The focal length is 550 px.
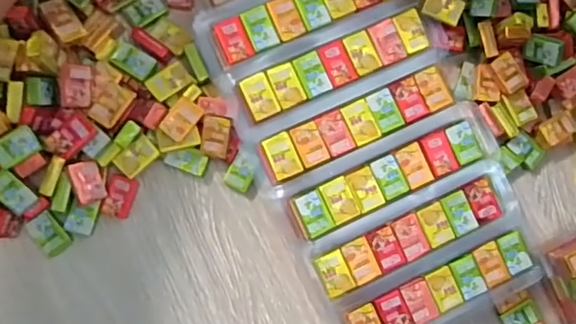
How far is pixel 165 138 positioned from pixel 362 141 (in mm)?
124

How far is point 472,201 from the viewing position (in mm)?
331

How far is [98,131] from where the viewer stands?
34.4cm

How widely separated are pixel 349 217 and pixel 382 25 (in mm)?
121

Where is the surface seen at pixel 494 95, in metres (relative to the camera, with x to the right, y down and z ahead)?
(0.142, -0.046, 0.368)

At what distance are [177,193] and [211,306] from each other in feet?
0.26

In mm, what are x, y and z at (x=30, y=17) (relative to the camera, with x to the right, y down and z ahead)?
(-150, -84, 335)

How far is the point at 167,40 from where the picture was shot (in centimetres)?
36.9

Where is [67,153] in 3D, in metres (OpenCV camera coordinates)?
(-0.130, -0.005, 0.334)

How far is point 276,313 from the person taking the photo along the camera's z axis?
0.36 meters

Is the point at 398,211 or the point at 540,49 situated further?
the point at 540,49

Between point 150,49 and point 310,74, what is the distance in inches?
4.20

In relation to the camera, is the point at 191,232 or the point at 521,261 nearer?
the point at 521,261

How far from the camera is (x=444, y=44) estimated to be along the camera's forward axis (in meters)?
0.37

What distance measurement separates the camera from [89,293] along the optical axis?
0.36m

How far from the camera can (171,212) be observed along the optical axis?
1.193 feet

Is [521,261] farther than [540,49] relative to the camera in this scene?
No

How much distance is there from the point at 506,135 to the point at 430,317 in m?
0.14

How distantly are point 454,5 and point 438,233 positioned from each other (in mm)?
150

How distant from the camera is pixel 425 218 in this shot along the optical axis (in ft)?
1.07

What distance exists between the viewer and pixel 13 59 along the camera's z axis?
0.33 metres
